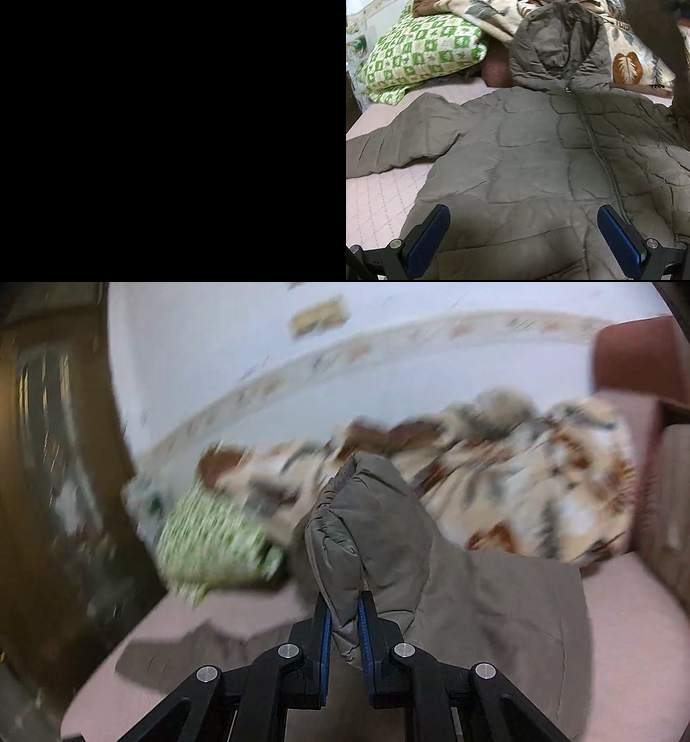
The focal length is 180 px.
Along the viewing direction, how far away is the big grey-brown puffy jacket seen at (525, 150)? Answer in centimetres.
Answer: 24.8
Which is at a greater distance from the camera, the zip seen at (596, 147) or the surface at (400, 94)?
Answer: surface at (400, 94)
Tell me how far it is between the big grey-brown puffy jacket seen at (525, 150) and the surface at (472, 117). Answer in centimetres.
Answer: 13.1
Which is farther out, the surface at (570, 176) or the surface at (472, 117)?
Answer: surface at (472, 117)
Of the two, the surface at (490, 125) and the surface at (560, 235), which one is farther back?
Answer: surface at (490, 125)
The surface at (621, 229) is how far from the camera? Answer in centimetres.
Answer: 7.1
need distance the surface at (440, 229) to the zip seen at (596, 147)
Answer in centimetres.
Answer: 23.9
